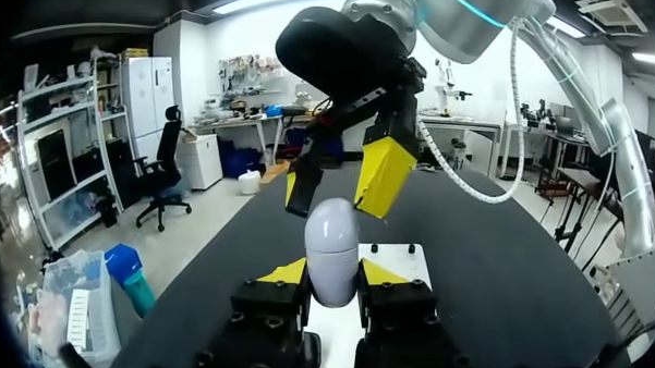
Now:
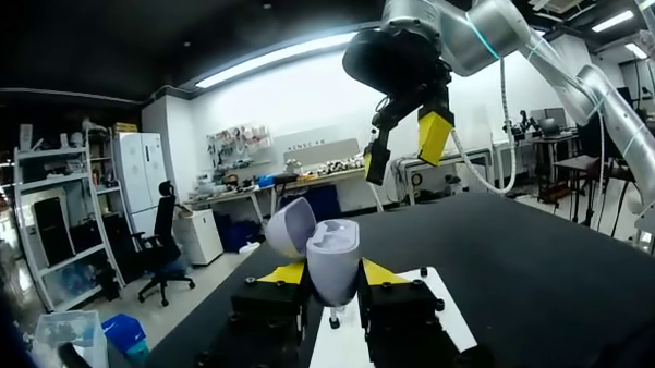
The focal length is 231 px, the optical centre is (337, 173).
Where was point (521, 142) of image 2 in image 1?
[533, 129]
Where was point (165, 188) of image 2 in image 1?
[171, 113]
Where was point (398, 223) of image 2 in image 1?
hidden
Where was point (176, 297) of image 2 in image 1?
[172, 222]
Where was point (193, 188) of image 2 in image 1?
[199, 112]
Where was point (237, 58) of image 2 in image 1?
out of view
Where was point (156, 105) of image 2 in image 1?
[169, 29]
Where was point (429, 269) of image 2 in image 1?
[417, 246]
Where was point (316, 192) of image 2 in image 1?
hidden
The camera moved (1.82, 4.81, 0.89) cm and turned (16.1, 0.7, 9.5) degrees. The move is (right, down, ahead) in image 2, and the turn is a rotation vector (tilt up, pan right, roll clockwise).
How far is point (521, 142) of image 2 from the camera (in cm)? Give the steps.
In image 1: (533, 129)
Lens distortion: too large to triangulate
Depth ≈ 227.9 cm
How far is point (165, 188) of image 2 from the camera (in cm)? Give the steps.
In image 1: (171, 113)
Lens distortion: too large to triangulate
Depth ≈ 188.4 cm
